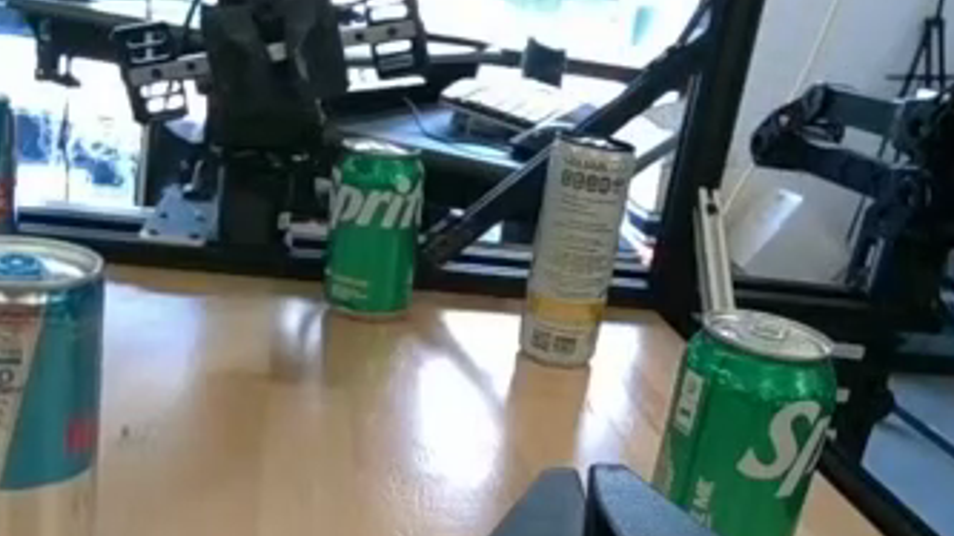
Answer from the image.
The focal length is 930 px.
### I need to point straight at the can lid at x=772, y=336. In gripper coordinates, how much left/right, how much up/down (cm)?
To center the can lid at x=772, y=336 on the tool axis, the gripper moves 10.4 centimetres to the right and 7.2 centimetres down.

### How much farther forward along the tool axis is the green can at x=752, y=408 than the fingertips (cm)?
Approximately 23.9 centimetres.

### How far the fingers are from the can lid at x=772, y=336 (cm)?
About 29.1 centimetres from the can lid at x=772, y=336.

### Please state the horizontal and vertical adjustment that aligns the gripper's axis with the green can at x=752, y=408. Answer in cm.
Go 9.2 centimetres to the right and 9.4 centimetres down.

